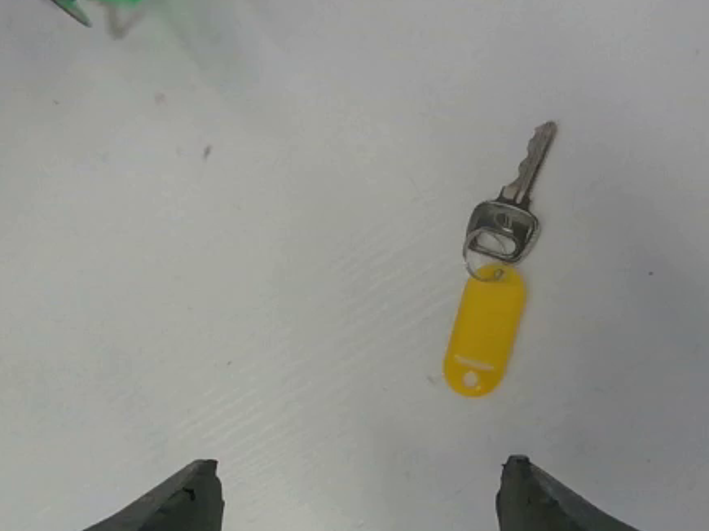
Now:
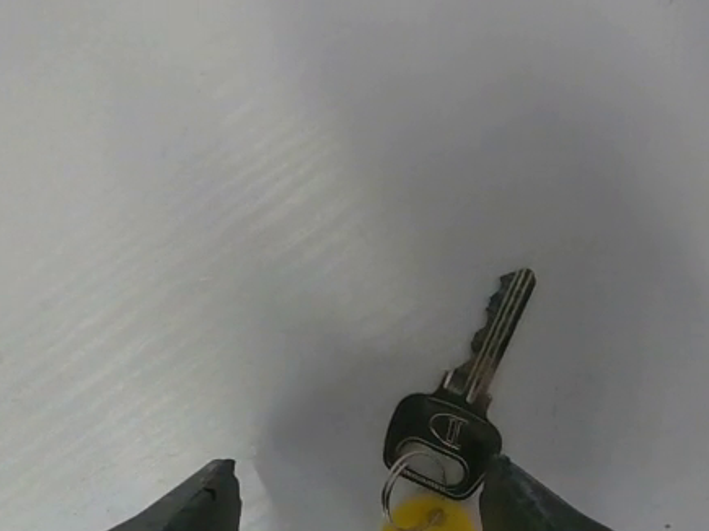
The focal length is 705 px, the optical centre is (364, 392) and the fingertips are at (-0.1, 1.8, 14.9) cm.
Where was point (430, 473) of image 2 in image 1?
[495, 247]
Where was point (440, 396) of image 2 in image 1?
[500, 200]
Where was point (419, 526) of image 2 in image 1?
[489, 278]
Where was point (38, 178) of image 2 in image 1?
[268, 103]
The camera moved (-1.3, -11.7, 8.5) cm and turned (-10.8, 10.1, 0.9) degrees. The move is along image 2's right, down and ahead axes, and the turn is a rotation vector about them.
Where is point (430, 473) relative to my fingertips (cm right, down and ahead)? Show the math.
Match in image 1: (495, 247)
Lens distortion: small
With the camera's turn undone = (495, 247) rotated by (10.8, -10.1, -0.9) degrees = (369, 104)
Shift in y = 104 - 473 = -369 px
Pixels from centre = 104 - 392 = -288 px
Depth = (focal length * move down - pixels from centre * move ahead) / shift = (705 * (-11.7) - (-288) * 8.5) / (-369) = (-8248.5 - (-2448)) / (-369) = -5800.5 / (-369) = 15.7 cm
Right of the camera = (x - centre x) * depth / focal length = (430 - 364) * 15.7 / 705 = 1.5 cm
Down from the camera = (y - centre y) * depth / focal length = (473 - 392) * 15.7 / 705 = 1.8 cm
From the fingertips = (right, down, depth) - fingertips = (1.5, 1.8, 15.7) - (-0.1, 1.8, 14.9) = (1.6, 0.0, 0.8) cm
Would closing now pinch that exact spot? yes
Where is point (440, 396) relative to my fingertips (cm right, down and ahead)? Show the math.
Match in image 1: (500, 200)
Lens distortion: small
With the camera's turn undone = (500, 200) rotated by (10.8, -10.1, -0.9) degrees = (375, 51)
Shift in y = 51 - 396 = -345 px
Pixels from centre = 51 - 392 = -341 px
Depth = (focal length * move down - pixels from centre * move ahead) / shift = (705 * (-11.7) - (-341) * 8.5) / (-345) = (-8248.5 - (-2898.5)) / (-345) = -5350 / (-345) = 15.5 cm
Right of the camera = (x - centre x) * depth / focal length = (440 - 364) * 15.5 / 705 = 1.7 cm
Down from the camera = (y - centre y) * depth / focal length = (396 - 392) * 15.5 / 705 = 0.1 cm
From the fingertips = (right, down, depth) - fingertips = (1.7, 0.1, 15.5) - (-0.1, 1.8, 14.9) = (1.8, -1.7, 0.6) cm
Would closing now pinch that exact spot? no
